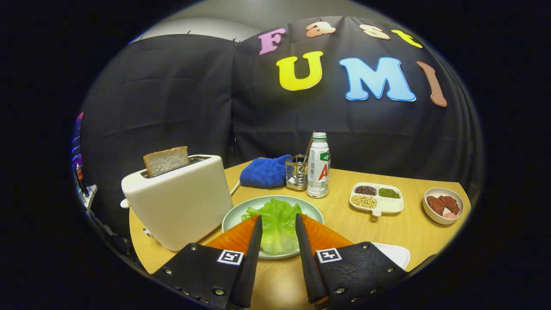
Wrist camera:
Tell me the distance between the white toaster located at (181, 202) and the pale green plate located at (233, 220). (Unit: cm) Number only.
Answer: 13
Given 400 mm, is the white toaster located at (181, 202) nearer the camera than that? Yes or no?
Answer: Yes
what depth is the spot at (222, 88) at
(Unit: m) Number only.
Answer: 0.92
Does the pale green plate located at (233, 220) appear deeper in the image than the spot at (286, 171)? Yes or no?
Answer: No
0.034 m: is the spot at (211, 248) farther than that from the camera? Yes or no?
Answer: Yes
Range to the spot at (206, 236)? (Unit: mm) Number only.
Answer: 229
